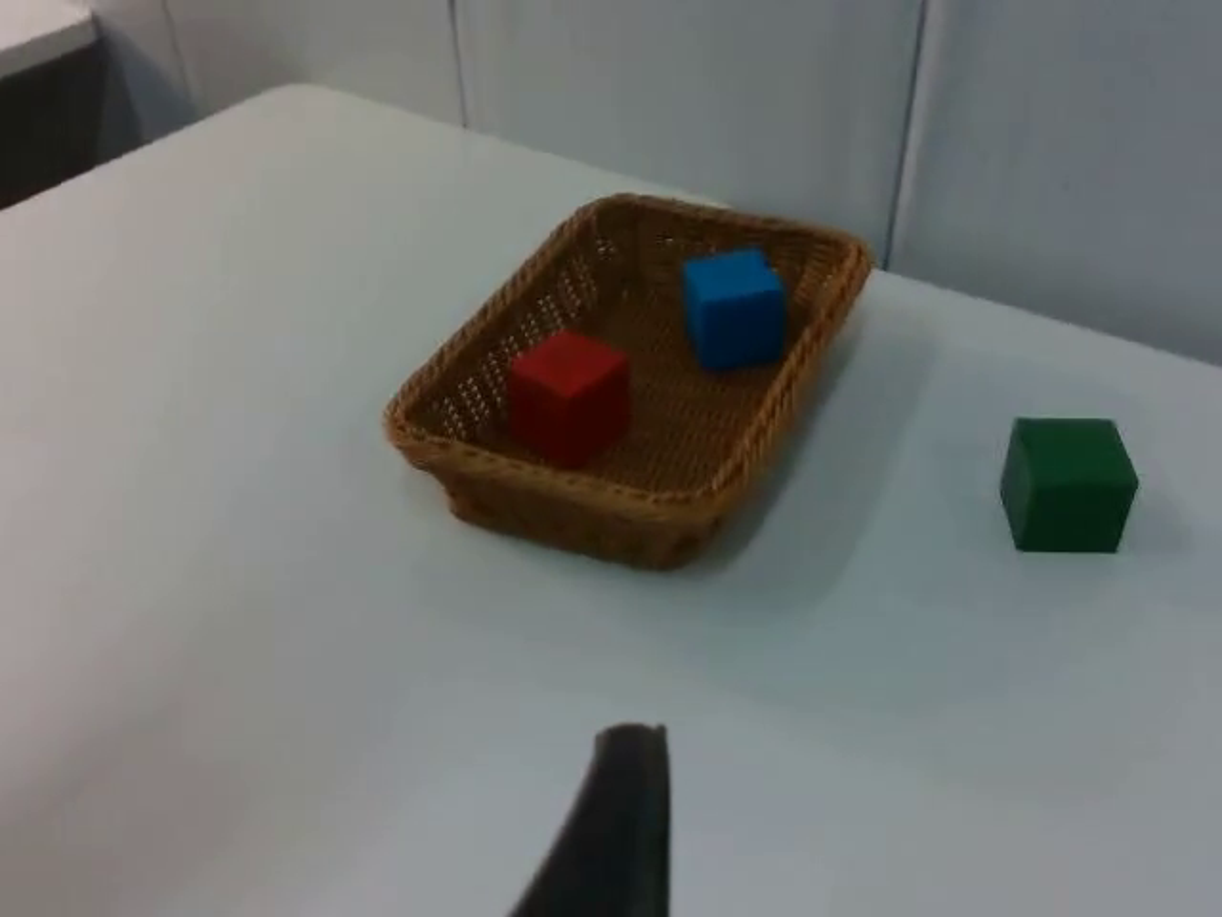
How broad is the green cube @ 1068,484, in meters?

Somewhere near 0.069 m.

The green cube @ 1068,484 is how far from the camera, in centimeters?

The depth is 56.0 cm.

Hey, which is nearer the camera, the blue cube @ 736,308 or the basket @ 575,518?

The basket is in front.

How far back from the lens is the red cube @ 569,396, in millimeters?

That's 606 mm.

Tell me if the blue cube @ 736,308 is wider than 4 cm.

Yes.

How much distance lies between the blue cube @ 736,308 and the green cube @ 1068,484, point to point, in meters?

Approximately 0.214 m.

